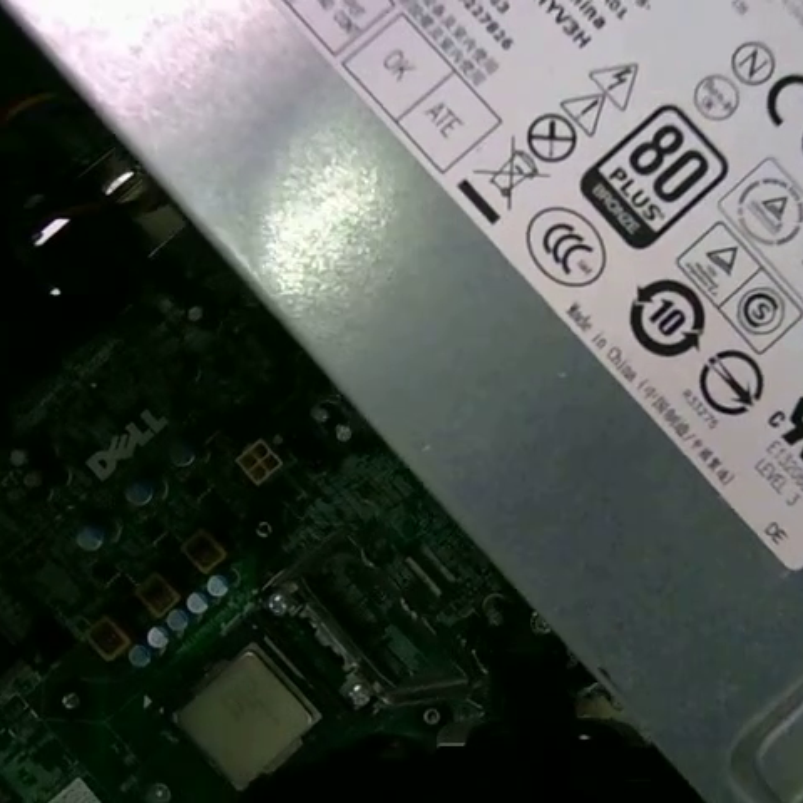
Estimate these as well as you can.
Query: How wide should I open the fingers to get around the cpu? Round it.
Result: about 3 cm
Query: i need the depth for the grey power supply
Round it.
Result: about 6 cm
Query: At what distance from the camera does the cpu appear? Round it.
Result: about 19 cm
